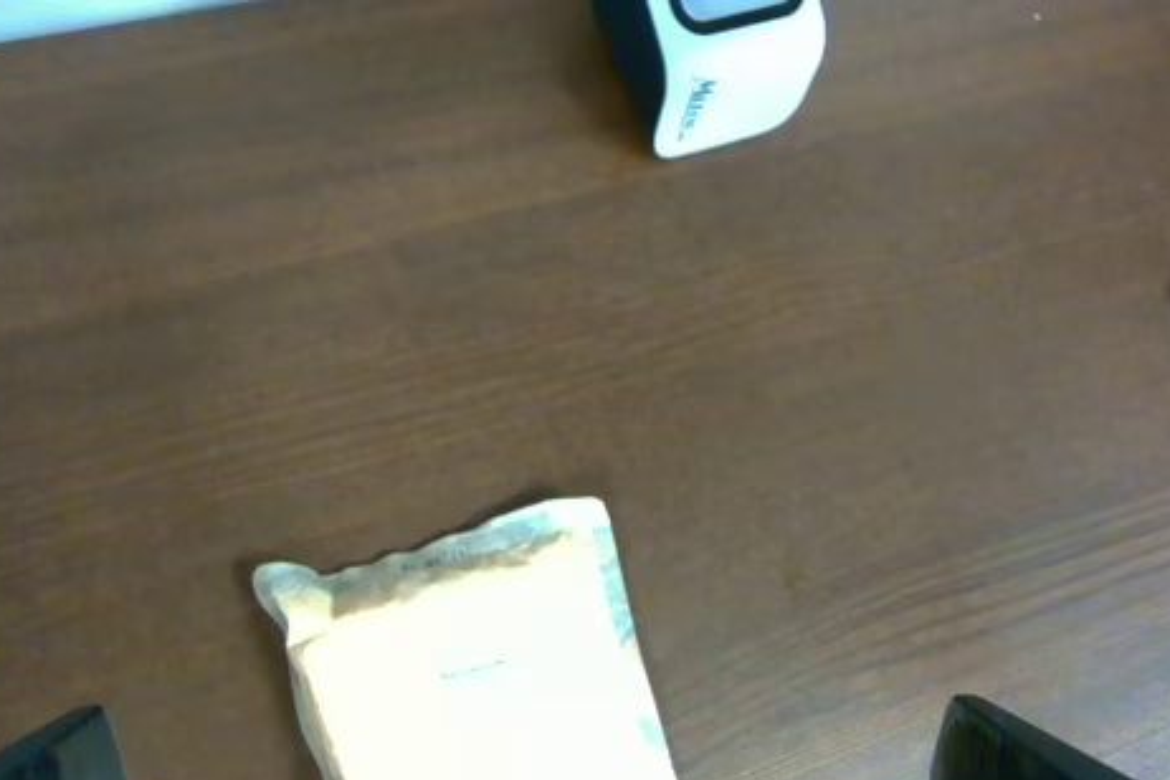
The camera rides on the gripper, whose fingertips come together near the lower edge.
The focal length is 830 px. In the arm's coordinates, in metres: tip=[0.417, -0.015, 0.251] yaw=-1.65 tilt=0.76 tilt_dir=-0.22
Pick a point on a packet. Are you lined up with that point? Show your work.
Packet: pixel (472, 685)
Going straight down, the gripper lands at: (449, 717)
Error right in the image: about 0.008 m
Error up in the image: about 0.012 m
Image right, in the arm's axes = (cos(yaw), sin(yaw)) = (cos(-1.65), sin(-1.65)) = (-0.079, -0.997)
Image up, in the arm's axes = (-sin(yaw), cos(yaw)) = (0.997, -0.079)
Move = error right * image right + error up * image up = 0.008 * (-0.079, -0.997) + 0.012 * (0.997, -0.079) = (0.011, -0.009) m
Goal = tip + move = (0.417, -0.015) + (0.011, -0.009) = (0.428, -0.024) m
Length of the move = sqrt(0.011^2 + (-0.009)^2) = 0.014 m
Lined up (within 0.02 m)? 0.014 < 0.02, so yes
